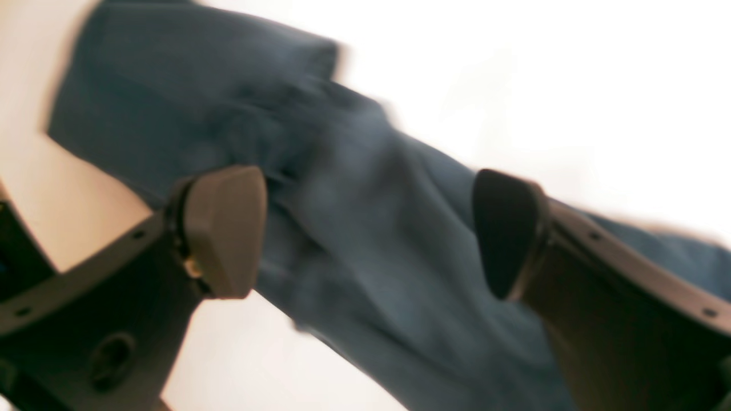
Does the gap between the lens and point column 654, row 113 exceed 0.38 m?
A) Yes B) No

B) No

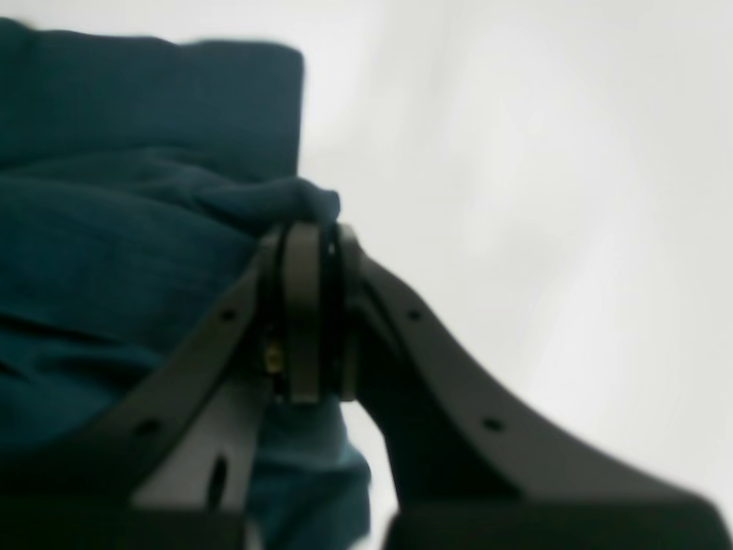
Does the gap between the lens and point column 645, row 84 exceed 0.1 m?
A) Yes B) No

A) Yes

